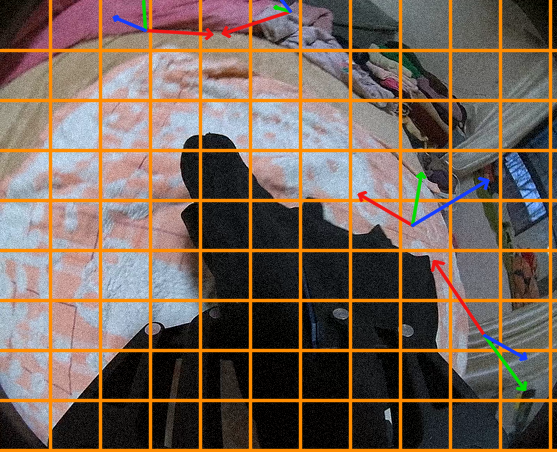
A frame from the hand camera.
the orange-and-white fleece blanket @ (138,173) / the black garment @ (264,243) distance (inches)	6
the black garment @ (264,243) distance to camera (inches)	4
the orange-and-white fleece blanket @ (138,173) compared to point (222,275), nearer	point (222,275)
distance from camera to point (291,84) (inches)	17
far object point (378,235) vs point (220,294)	point (378,235)
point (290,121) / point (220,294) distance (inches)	12
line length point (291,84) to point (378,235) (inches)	15
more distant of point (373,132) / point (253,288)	point (373,132)
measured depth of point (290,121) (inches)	13
